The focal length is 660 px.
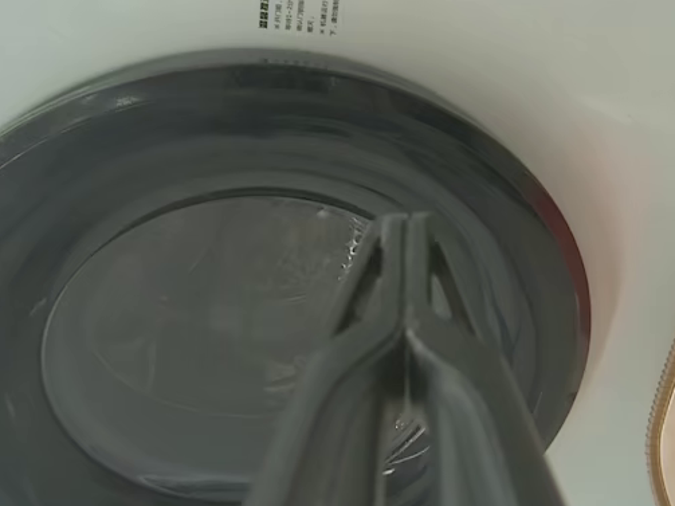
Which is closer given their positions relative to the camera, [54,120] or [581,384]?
[54,120]

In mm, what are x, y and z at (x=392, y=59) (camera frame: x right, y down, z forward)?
(37, -129, 435)

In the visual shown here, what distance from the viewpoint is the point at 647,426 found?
58.8cm

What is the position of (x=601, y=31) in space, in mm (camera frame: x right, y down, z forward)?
(182, -153, 430)

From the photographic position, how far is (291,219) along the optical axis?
1.676 ft

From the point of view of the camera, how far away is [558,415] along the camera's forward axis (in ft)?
1.736

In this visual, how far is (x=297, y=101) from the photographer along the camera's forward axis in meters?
0.416

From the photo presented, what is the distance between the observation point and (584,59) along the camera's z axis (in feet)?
1.437

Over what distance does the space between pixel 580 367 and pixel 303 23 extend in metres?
0.335

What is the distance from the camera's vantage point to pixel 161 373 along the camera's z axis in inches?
22.73

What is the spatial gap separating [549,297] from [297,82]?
0.243 meters

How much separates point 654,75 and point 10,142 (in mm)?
422

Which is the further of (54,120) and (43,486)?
(43,486)

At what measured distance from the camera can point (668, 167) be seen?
18.62 inches

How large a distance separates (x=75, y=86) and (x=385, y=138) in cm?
19.8

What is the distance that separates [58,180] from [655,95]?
1.326 ft

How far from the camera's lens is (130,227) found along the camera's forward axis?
473mm

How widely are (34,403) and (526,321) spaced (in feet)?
1.216

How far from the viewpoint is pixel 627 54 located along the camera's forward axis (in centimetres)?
43.7

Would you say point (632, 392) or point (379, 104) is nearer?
point (379, 104)

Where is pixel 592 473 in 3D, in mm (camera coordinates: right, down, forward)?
(244, 211, 615)
